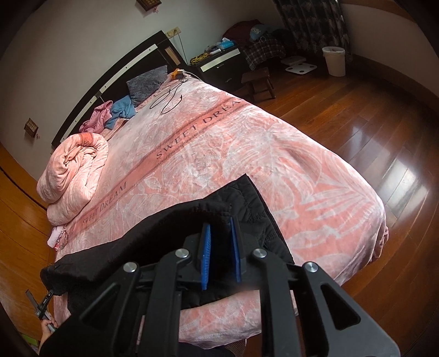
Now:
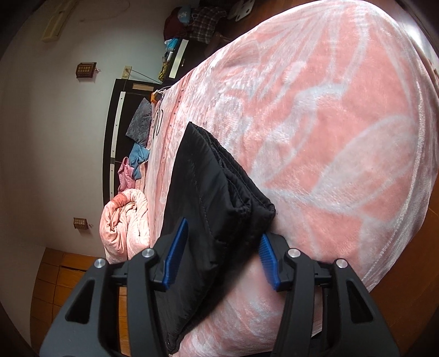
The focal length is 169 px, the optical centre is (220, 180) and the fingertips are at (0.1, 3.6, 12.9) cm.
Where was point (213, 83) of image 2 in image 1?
[271, 150]
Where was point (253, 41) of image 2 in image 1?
[319, 163]
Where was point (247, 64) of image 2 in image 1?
[306, 173]
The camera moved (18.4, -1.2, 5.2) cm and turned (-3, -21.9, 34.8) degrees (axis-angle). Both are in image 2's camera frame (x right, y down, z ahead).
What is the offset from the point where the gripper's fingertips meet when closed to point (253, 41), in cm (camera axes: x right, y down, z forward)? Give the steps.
Same point in image 1: (319, 163)
Lens distortion: too large to triangulate
Estimated depth ≈ 15.0 cm
Right of the camera ≈ 4.1 cm
Down from the camera ≈ -16.9 cm
Offset = (right, down, depth) − fingertips = (4.1, -16.9, 15.0) − (0.1, 3.6, 12.9) = (4.0, -20.5, 2.1) cm
Between the fingers? no
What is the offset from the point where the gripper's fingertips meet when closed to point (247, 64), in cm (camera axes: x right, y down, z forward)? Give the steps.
Same point in image 1: (306, 173)
Lens distortion: too large to triangulate
Estimated depth ≈ 15.6 cm
Right of the camera ≈ 3.1 cm
Down from the camera ≈ -13.0 cm
Offset = (right, down, depth) − fingertips = (3.1, -13.0, 15.6) − (0.1, 3.6, 12.9) = (3.0, -16.6, 2.7) cm
Between the fingers? no
